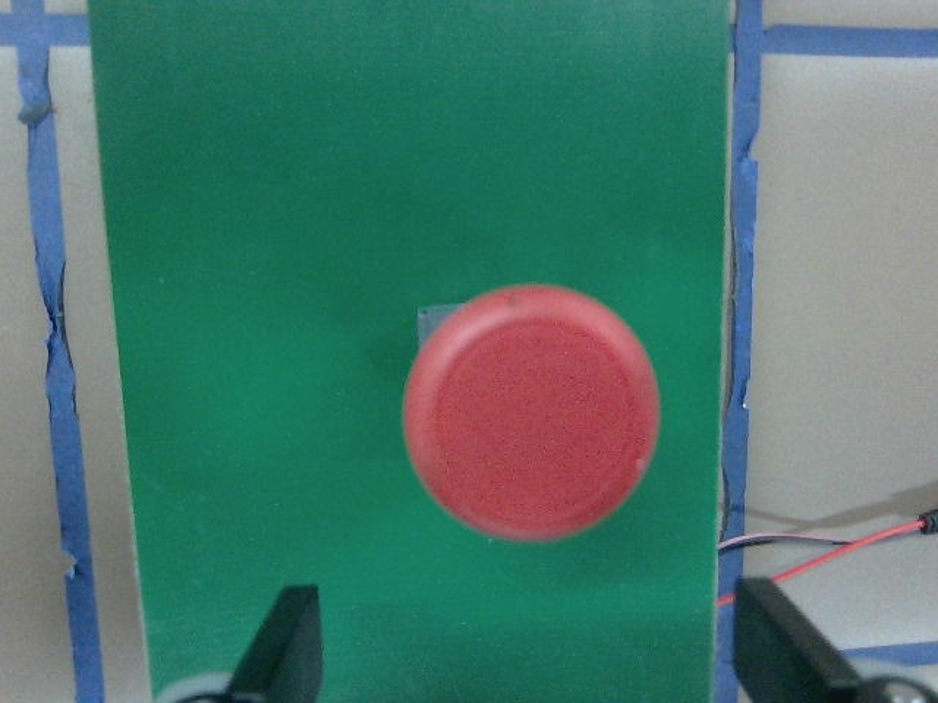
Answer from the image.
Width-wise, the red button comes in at 5.8 cm.
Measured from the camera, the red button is 14.2 cm away.
